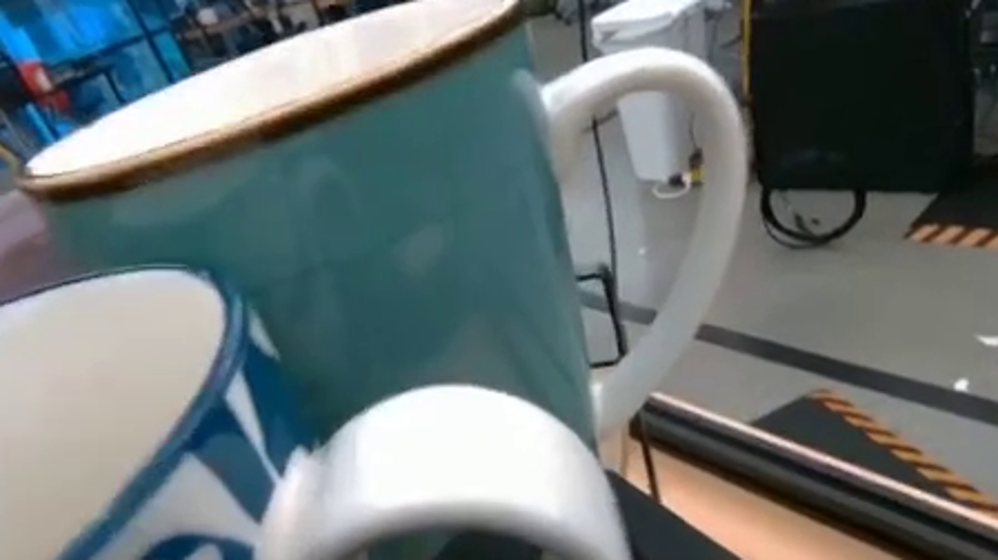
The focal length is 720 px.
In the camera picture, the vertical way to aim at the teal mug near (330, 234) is up.
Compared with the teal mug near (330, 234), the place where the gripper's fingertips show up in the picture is lower.
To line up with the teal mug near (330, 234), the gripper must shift left.
